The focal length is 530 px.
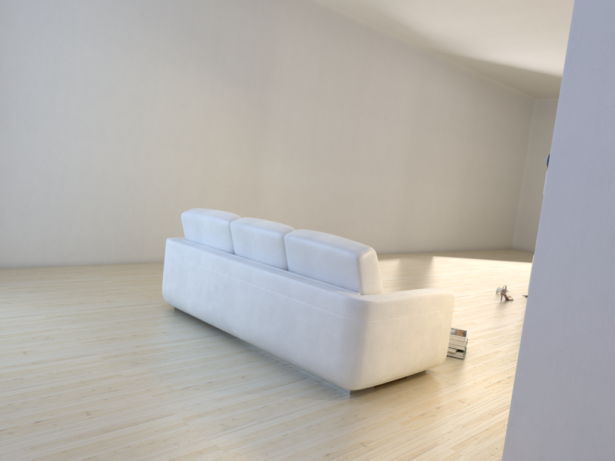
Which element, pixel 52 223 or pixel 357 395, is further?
pixel 52 223

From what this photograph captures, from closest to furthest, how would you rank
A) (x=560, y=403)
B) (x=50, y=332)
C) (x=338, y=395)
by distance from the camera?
1. (x=560, y=403)
2. (x=338, y=395)
3. (x=50, y=332)

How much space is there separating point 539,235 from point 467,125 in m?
8.95

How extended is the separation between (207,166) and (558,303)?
198 inches

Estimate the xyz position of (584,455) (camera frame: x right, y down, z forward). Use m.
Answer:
(1.06, 0.86, 2.04)

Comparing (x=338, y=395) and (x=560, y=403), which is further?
(x=338, y=395)

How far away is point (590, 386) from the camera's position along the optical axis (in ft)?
6.64

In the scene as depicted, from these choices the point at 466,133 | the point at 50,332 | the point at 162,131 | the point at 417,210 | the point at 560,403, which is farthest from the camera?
the point at 466,133

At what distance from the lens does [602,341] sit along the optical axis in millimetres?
1998

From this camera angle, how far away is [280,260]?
3.46 metres

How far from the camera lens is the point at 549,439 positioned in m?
2.13

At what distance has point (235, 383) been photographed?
298 centimetres

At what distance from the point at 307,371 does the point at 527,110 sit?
36.1 ft

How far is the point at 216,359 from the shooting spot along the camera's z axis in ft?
10.9

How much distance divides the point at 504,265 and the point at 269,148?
505 cm

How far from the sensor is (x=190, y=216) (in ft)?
13.5

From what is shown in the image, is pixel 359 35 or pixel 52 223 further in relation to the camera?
pixel 359 35

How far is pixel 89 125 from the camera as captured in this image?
5431mm

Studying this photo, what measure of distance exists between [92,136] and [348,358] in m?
3.91

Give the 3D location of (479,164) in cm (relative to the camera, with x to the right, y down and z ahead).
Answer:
(360, -139, 1114)

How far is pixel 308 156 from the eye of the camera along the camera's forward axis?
7649 millimetres

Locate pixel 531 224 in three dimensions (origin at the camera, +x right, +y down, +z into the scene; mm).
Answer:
(5279, -135, 12569)

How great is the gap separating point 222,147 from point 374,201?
3187mm
